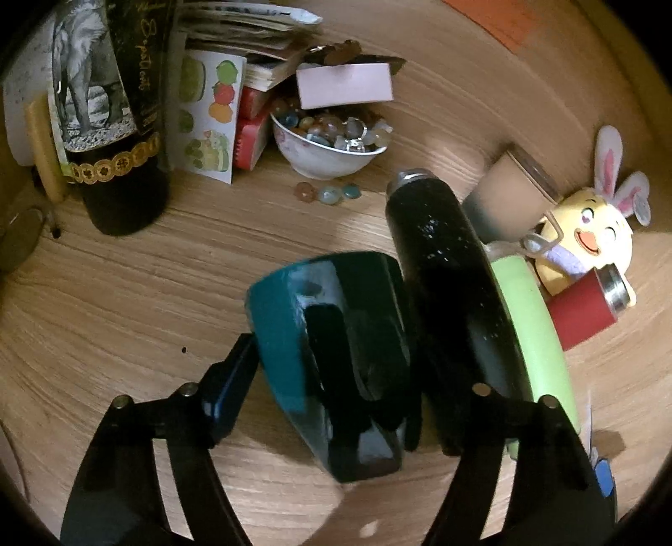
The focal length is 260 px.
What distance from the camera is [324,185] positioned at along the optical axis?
22.2cm

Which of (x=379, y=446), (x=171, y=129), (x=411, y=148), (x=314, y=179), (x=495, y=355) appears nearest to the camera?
(x=379, y=446)

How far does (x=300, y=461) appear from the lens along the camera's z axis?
0.107 m

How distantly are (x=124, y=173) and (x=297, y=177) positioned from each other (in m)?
0.150

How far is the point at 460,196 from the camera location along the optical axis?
319 millimetres

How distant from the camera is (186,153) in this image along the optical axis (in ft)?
0.542

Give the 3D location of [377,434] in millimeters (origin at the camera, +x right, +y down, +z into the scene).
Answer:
(15, 59, 80)

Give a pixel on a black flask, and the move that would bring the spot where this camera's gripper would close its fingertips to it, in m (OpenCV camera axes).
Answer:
(445, 286), offset (0.065, -0.027, 0.012)

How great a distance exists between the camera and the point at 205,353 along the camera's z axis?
0.121m

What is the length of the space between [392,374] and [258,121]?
0.183 meters

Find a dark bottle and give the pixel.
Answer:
[122,126]

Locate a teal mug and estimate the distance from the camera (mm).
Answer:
[336, 349], 85 mm

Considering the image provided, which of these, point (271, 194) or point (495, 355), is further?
point (271, 194)

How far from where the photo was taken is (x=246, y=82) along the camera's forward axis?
12.7 cm

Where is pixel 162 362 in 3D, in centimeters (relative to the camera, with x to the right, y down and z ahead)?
(-9.2, 4.8, 10.9)

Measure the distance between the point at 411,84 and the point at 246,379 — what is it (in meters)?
0.289

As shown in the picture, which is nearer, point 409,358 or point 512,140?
point 409,358

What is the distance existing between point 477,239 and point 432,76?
183 mm

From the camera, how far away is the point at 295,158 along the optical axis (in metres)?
0.195

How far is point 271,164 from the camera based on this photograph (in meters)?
0.221
